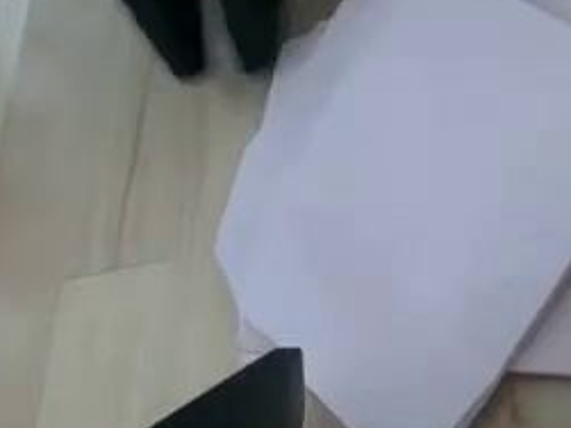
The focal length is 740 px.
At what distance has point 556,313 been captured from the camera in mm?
108

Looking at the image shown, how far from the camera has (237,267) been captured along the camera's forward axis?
0.469 feet

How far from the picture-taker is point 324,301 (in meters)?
0.129

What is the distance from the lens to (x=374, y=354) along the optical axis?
0.121 metres

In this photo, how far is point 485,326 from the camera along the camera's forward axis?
4.35 inches

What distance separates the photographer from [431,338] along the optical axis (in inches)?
4.55

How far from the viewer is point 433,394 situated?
0.370 feet

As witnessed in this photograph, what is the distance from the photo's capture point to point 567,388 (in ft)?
0.352

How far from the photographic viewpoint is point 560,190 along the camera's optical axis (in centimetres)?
10.7

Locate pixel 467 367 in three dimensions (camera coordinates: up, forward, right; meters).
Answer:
(-0.024, 0.110, 0.028)

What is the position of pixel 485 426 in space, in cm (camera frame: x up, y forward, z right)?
(-3.4, 11.2, 3.2)

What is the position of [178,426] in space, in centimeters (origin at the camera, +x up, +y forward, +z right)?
(-2.3, 8.0, -1.1)
